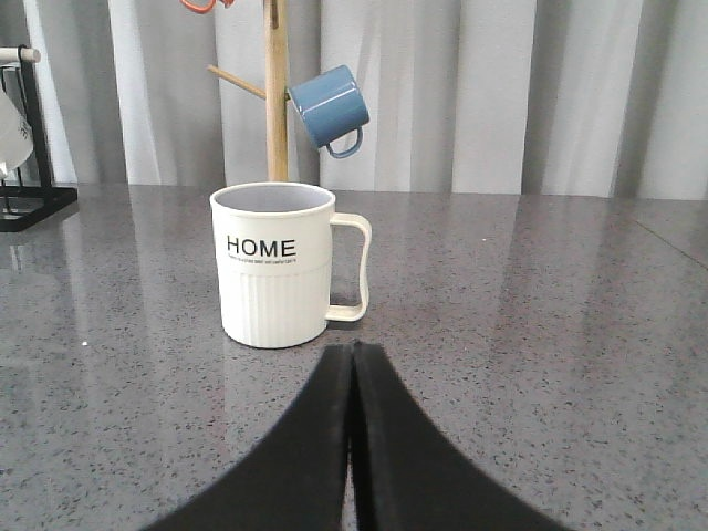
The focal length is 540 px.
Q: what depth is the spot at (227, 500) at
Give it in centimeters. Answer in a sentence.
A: The camera is separated from the spot at (227, 500) by 6.1 cm.
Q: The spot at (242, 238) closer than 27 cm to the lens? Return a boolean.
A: False
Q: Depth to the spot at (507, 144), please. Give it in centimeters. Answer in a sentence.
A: The spot at (507, 144) is at a depth of 73.3 cm.
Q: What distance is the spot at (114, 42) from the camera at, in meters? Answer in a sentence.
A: The z-distance from the camera to the spot at (114, 42) is 0.712 m.
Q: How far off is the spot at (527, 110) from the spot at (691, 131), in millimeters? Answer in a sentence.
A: The estimated distance from the spot at (527, 110) to the spot at (691, 131) is 218 mm.
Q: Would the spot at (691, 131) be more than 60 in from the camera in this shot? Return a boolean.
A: False
